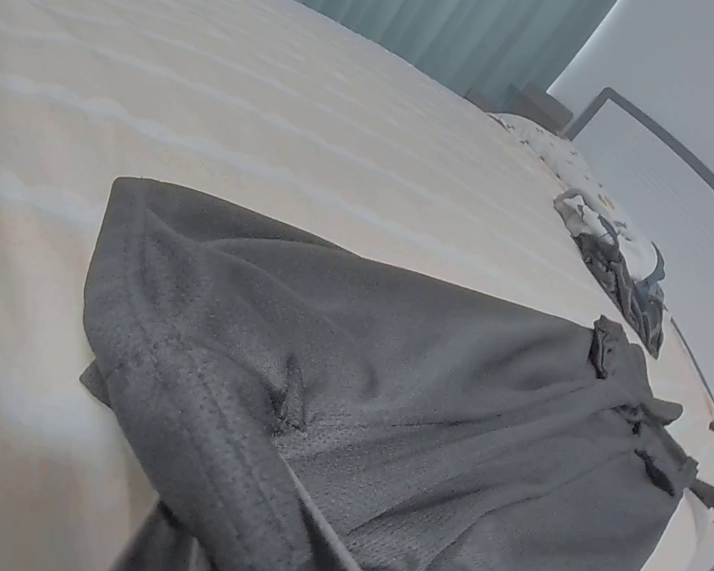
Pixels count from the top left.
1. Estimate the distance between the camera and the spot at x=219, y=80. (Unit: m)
Looks like 0.249 m.
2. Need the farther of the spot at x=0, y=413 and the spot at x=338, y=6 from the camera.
Probably the spot at x=338, y=6.
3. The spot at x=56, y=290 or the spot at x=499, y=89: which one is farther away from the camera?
The spot at x=499, y=89 is the more distant one.
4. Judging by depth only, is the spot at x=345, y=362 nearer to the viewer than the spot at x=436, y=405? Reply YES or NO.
YES.
